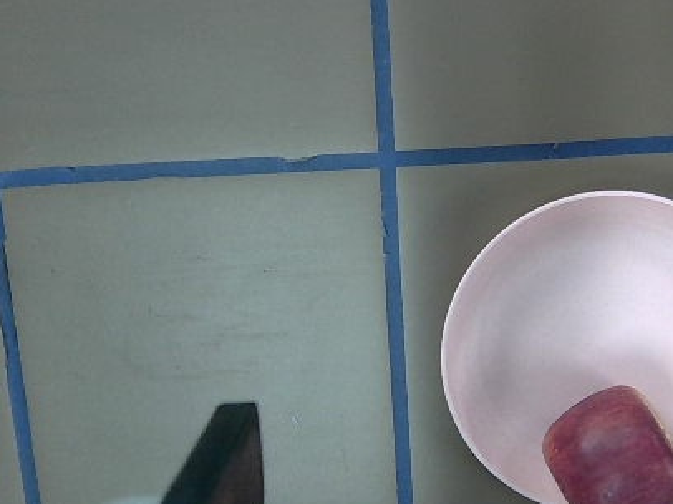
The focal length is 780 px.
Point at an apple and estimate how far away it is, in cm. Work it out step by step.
Position in the image: (615, 458)
Edge pixels: (564, 494), (663, 432)
Size in pixels = sqrt((663 - 564)**2 + (494 - 432)**2) = 117 px
True size ~ 6.5 cm
Depth = focal length * true size / size in pixels = 780 * 6.5 / 117 = 43.3 cm
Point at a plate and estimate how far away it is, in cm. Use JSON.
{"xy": [605, 304], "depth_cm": 47.4}
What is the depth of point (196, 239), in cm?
47.1
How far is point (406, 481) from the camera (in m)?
0.496
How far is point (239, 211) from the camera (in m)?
0.468
